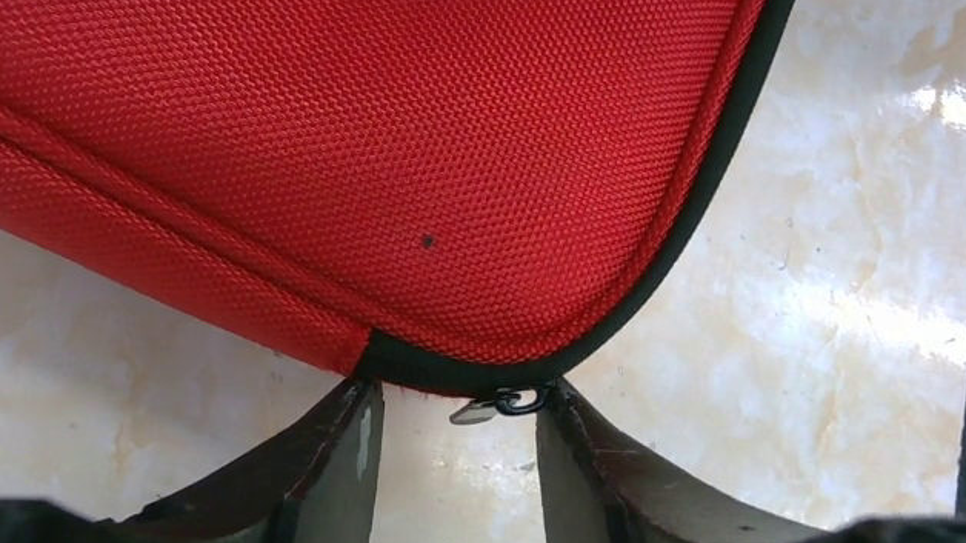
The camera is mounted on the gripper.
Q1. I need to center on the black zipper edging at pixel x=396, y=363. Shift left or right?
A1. Left.

